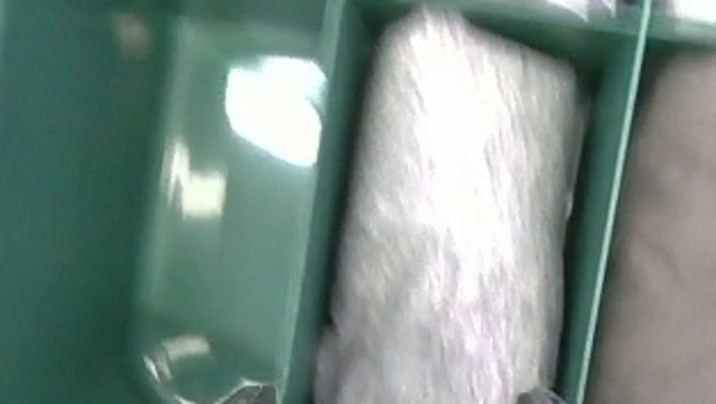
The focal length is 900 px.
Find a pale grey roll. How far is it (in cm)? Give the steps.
Position in the image: (445, 288)
Endpoints: (340, 258), (562, 303)
Size in the image = √((562 − 340)² + (303 − 258)²) = 227 px
Actual size ≈ 4.9 cm
Depth = focal length × actual size / size in the image = 900 × 4.9 / 227 = 19.4 cm
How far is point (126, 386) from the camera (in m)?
0.236
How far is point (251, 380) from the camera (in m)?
0.244
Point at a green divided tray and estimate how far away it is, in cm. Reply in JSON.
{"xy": [167, 94], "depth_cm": 24.1}
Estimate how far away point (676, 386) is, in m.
0.178
